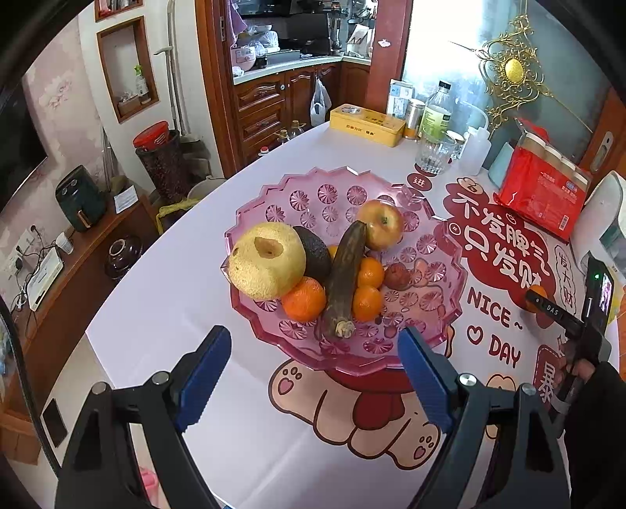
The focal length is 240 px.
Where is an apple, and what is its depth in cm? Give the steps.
Position in the image: (383, 219)
Opposite edges: (372, 200), (390, 247)
Apparent size = sqrt((390 - 372)^2 + (247 - 200)^2) = 50 px
Physical size ≈ 6.2 cm
Depth = focal length * physical size / apparent size = 240 * 6.2 / 50 = 29.8 cm
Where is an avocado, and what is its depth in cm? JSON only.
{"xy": [318, 257], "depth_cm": 25.7}
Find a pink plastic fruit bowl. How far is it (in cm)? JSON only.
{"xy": [320, 200], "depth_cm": 33.5}
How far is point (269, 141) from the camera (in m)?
1.437
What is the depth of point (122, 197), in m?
0.955
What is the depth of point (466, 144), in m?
0.454
